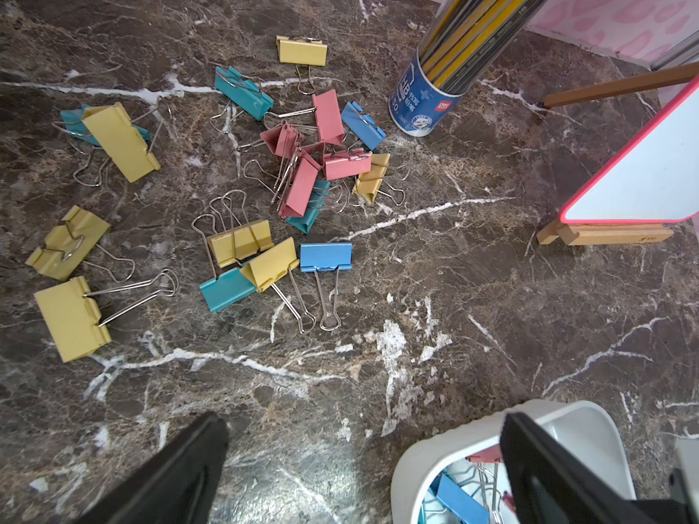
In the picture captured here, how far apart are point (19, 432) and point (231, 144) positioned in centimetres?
25.8

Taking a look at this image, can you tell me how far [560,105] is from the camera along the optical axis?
0.432 meters

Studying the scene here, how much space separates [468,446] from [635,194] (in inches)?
12.76

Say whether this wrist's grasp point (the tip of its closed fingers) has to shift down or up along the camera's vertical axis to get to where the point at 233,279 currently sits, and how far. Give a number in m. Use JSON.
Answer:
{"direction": "up", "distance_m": 0.036}

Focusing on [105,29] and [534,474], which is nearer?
[534,474]

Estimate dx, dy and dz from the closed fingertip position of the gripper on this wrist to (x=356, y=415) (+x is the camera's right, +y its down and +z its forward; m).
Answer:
(0.003, 0.086, 0.184)

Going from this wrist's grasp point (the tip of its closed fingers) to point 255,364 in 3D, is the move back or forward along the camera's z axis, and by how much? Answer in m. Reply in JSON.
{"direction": "forward", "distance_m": 0.168}

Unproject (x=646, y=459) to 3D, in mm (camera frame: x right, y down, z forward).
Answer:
(400, 248, 375)

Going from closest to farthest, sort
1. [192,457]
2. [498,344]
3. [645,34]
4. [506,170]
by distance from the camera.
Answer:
[192,457] < [498,344] < [506,170] < [645,34]

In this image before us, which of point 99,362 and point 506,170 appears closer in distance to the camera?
point 99,362

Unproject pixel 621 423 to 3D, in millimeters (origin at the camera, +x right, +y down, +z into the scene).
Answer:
(363, 202, 373)

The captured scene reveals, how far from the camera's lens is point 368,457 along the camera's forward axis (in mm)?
275

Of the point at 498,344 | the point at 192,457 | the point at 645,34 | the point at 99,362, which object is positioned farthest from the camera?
the point at 645,34

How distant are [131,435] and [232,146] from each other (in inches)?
9.56

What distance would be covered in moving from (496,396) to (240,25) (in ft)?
1.555

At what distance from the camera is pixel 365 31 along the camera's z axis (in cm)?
36.7

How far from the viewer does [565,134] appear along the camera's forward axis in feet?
1.464

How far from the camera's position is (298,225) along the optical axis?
294mm

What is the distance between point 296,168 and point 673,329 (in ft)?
2.013

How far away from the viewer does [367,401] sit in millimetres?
284

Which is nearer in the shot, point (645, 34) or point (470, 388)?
point (470, 388)

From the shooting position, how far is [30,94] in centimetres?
25.3

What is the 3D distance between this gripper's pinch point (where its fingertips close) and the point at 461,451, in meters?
0.186

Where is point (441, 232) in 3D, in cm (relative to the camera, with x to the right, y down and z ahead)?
(11.0, -3.3, 34.5)

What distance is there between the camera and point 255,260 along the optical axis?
24.5cm

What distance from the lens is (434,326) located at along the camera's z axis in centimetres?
31.9

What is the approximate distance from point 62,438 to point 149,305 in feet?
0.322
